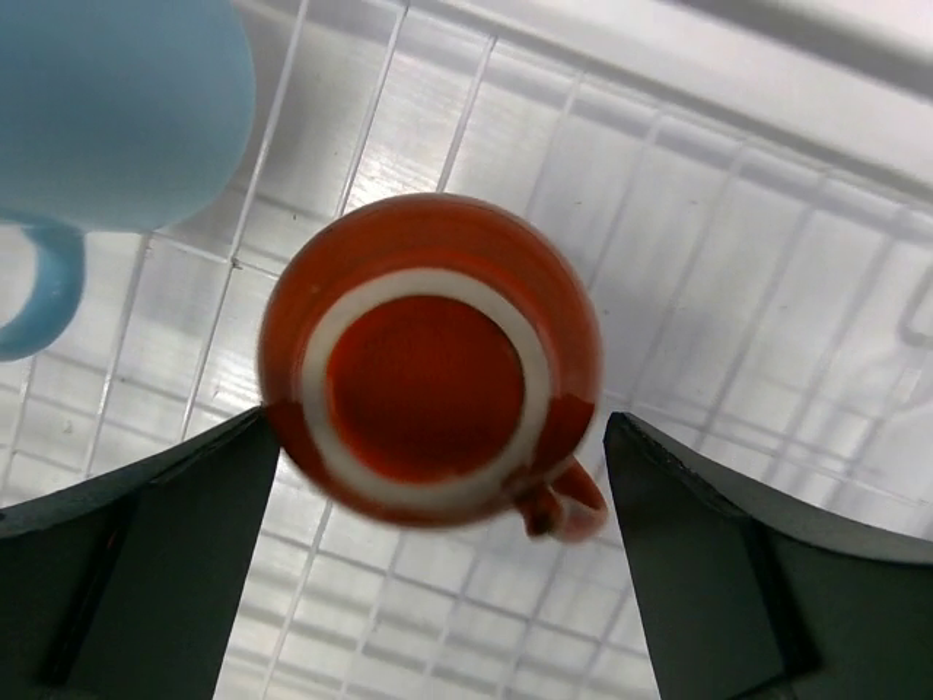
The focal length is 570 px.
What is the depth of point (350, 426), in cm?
12.4
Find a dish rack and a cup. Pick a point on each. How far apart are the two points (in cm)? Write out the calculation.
Dish rack: at (750, 248), depth ≈ 21.3 cm
Cup: at (432, 360), depth ≈ 12.1 cm
Offset across the image ≈ 12.1 cm
Depth offset = 21.3 − 12.1 = 9.2 cm
Total distance = √(offset across the image² + depth offset²) = √(12.1² + 9.2²) = 15.2 cm
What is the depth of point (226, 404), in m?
0.229
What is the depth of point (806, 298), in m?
0.216
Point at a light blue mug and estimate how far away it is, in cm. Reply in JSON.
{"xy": [127, 95], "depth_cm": 12.0}
